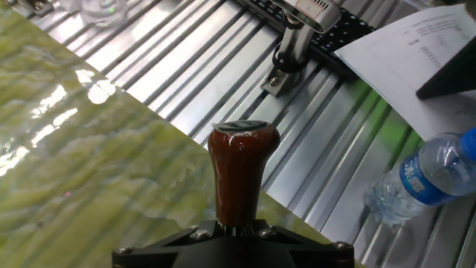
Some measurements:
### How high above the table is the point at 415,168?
12 centimetres

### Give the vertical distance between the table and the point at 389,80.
5 centimetres

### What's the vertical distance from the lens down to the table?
41 centimetres

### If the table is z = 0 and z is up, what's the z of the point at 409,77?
5 centimetres

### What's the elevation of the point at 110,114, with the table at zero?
0 centimetres

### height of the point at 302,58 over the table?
5 centimetres

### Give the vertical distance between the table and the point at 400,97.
5 centimetres

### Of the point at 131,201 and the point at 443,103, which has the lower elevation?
the point at 131,201

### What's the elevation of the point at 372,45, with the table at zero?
4 centimetres

